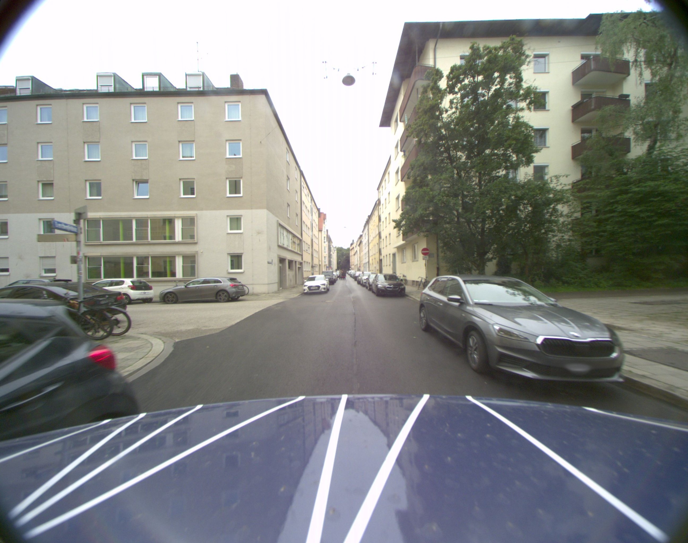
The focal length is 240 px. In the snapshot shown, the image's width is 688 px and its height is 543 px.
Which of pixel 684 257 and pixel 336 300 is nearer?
pixel 336 300

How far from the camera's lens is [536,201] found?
11.4 meters

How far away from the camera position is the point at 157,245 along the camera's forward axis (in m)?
17.5

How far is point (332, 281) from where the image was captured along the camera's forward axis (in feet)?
108

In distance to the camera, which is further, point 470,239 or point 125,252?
point 125,252

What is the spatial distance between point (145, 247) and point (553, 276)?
91.0 feet

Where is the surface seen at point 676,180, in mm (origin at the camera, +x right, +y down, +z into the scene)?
(15982, -4501, 11646)

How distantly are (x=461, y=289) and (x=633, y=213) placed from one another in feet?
47.8

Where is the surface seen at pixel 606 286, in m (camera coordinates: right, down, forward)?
(14.17, 0.66, 13.12)

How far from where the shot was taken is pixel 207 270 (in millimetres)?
17489

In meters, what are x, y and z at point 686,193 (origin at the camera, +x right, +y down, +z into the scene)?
(15.76, -3.75, 11.18)

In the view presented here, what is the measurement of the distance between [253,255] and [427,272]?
12.9m

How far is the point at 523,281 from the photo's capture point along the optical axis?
1420 centimetres

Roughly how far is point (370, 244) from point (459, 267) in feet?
133

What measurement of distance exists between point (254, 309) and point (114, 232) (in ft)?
64.6

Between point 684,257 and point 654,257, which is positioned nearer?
point 654,257

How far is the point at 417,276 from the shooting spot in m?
20.5

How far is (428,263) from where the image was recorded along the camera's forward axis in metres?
18.1

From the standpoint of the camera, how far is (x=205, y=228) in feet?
59.2

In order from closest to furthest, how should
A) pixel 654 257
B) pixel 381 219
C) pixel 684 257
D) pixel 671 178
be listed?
pixel 671 178 → pixel 654 257 → pixel 684 257 → pixel 381 219

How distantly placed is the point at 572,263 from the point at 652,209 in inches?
183

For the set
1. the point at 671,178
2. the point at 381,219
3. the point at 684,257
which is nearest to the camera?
the point at 671,178

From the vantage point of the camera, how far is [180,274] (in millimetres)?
17553
